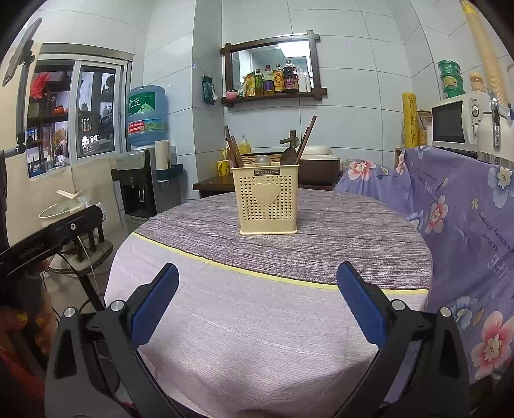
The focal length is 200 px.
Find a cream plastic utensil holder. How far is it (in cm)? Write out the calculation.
Location: (266, 190)
Opposite edges: (265, 166), (265, 234)
Apparent size = 234 - 166 = 68 px
Actual size ~ 15.4 cm
Depth = focal length * actual size / apparent size = 200 * 15.4 / 68 = 45.3 cm
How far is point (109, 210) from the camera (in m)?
1.02
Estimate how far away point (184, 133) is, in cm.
113.2
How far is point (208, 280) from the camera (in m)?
0.30
